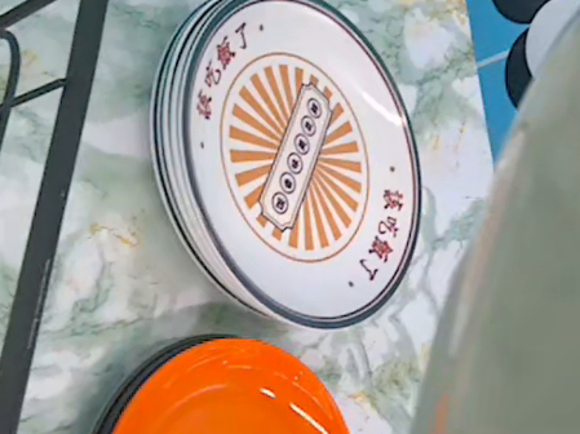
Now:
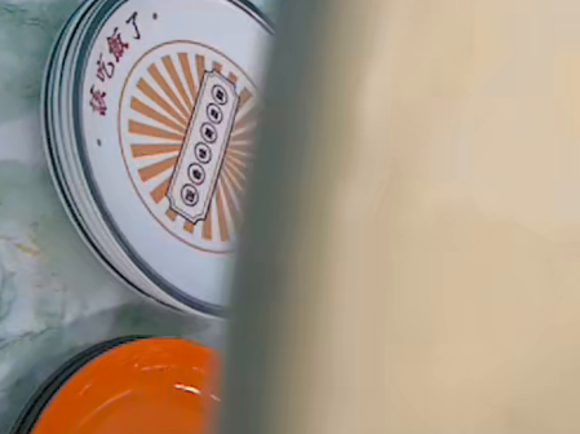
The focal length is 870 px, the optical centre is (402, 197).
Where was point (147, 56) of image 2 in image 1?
[252, 65]
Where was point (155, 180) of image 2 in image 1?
[250, 185]
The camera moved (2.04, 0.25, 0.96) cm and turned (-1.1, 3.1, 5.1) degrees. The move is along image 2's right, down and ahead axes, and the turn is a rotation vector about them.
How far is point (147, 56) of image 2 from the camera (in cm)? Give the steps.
In image 1: (252, 65)
Lens distortion: small, but non-square pixels can throw off triangulation
Depth ≈ 45.4 cm
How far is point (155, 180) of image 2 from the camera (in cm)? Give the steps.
In image 1: (250, 185)
Lens distortion: small
With the camera's turn undone = (250, 185) rotated by (1.1, -3.1, -5.1) degrees = (200, 184)
Parallax in x = 200 − 155 = 45 px
Pixels from centre = 200 − 402 = -202 px
Depth = (focal length × move right − pixels from centre × move ahead) ÷ parallax = (870 × 2.04 − (-202) × 0.96) ÷ 45 = (1774.8 − (-193.92)) ÷ 45 = 1968.72 ÷ 45 = 43.7 cm
